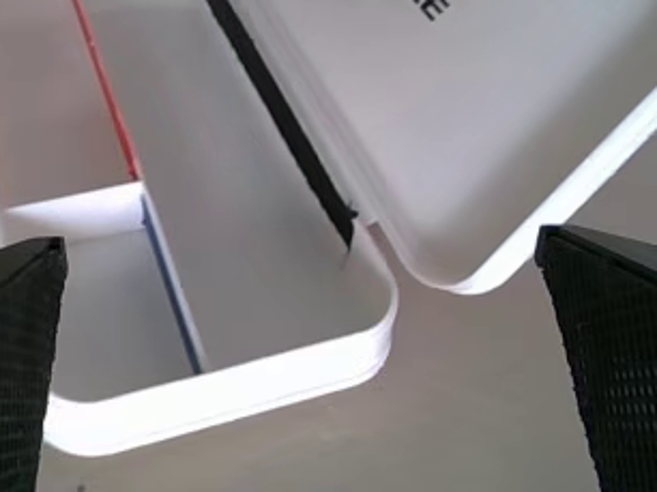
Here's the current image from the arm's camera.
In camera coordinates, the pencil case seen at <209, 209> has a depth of 241 mm.
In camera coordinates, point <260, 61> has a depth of 273 mm.
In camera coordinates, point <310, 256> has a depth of 232 mm.
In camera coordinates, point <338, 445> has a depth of 202 mm.
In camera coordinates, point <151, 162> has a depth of 252 mm.
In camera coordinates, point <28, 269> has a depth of 86 mm.
